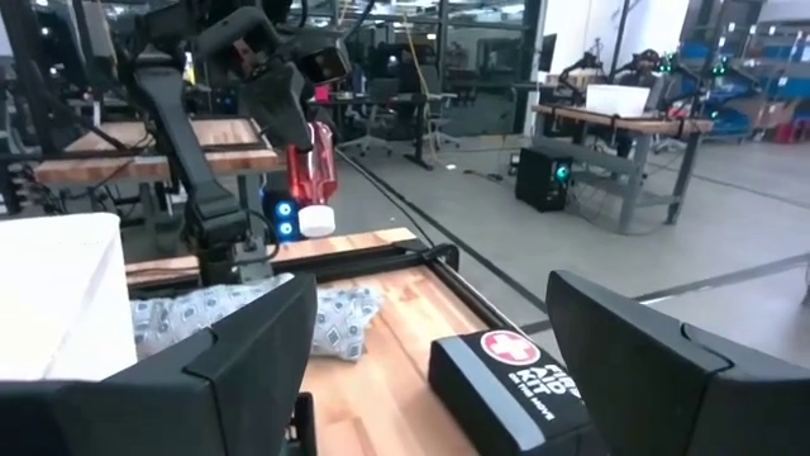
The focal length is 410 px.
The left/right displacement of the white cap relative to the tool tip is 3.3 in left.
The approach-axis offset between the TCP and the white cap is 9.1 in.
